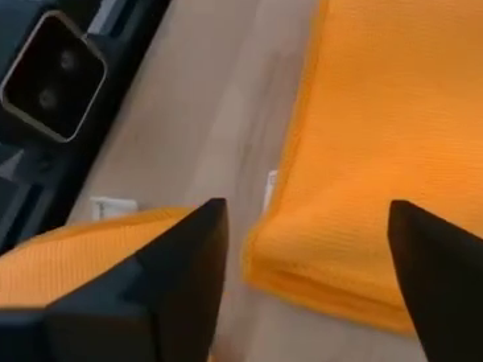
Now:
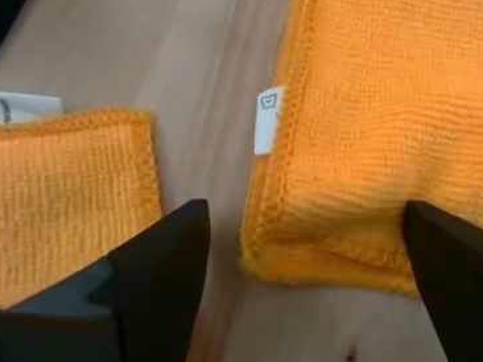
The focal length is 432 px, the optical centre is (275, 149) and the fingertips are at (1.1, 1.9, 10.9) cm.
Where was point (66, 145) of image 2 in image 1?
[139, 232]
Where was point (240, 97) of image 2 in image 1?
[252, 198]
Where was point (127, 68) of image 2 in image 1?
[177, 178]
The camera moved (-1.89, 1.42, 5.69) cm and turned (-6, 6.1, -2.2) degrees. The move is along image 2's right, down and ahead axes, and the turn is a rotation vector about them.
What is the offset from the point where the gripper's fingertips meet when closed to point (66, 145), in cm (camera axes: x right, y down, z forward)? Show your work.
Match in image 1: (139, 232)
Lens distortion: small
Without the rotation = (139, 232) rotated by (6, -6.1, 2.2) degrees = (86, 182)
Parallax in y = 182 − 145 = 37 px
Pixels from centre = 182 − 149 = 33 px
Depth = (focal length × move down − pixels from centre × move ahead) / parallax = (432 × 1.42 − 33 × 5.69) / 37 = (613.44 − 187.77) / 37 = 425.67 / 37 = 11.5 cm
Right of the camera = (x − centre x) × depth / focal length = (66 − 275) × 11.5 / 432 = -5.6 cm
Down from the camera = (y − centre y) × depth / focal length = (145 − 149) × 11.5 / 432 = -0.1 cm
From the fingertips = (right, down, depth) − fingertips = (-5.6, -0.1, 11.5) − (1.1, 1.9, 10.9) = (-6.7, -2.0, 0.6) cm
Would closing now pinch that exact spot? no
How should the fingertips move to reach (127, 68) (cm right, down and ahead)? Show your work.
Match in image 1: (177, 178)
Lens distortion: small
Without the rotation = (177, 178) rotated by (6, -6.1, 2.2) degrees = (127, 128)
Parallax in y = 128 − 68 = 60 px
Pixels from centre = 128 − 149 = -21 px
Depth = (focal length × move down − pixels from centre × move ahead) / parallax = (432 × 1.42 − (-21) × 5.69) / 60 = (613.44 − (-119.49)) / 60 = 732.93 / 60 = 12.2 cm
Right of the camera = (x − centre x) × depth / focal length = (127 − 275) × 12.2 / 432 = -4.2 cm
Down from the camera = (y − centre y) × depth / focal length = (68 − 149) × 12.2 / 432 = -2.3 cm
From the fingertips = (right, down, depth) − fingertips = (-4.2, -2.3, 12.2) − (1.1, 1.9, 10.9) = (-5.3, -4.2, 1.3) cm
Would closing now pinch that exact spot? no
